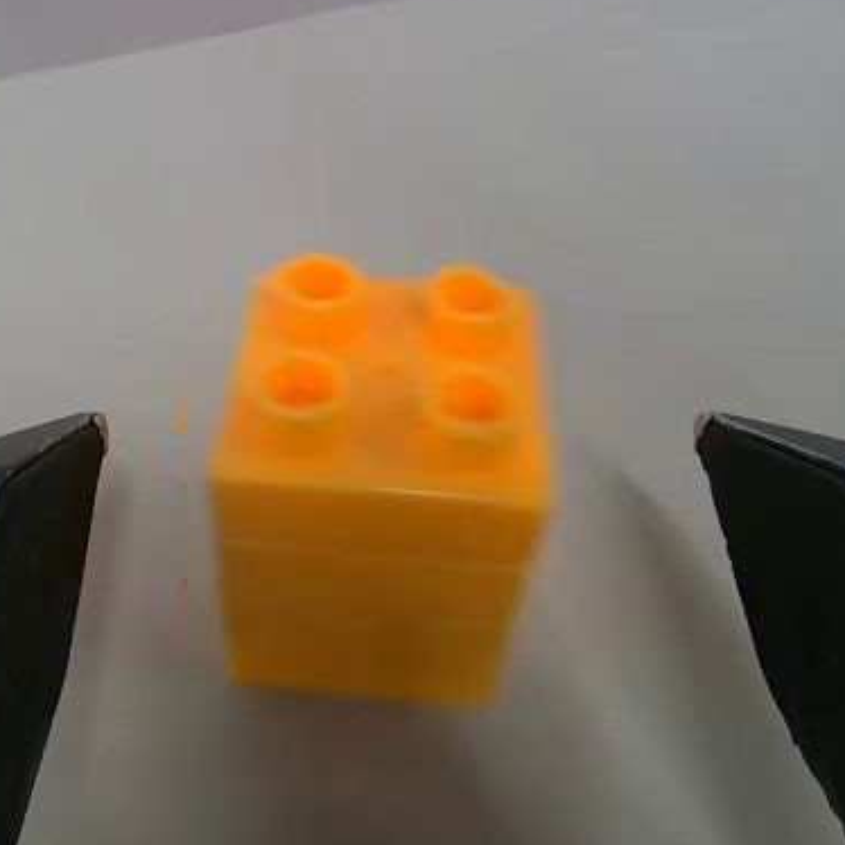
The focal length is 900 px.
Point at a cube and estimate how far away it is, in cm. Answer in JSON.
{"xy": [382, 477], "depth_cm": 8.2}
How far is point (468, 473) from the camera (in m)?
0.082
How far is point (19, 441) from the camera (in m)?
0.091
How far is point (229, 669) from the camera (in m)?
0.103
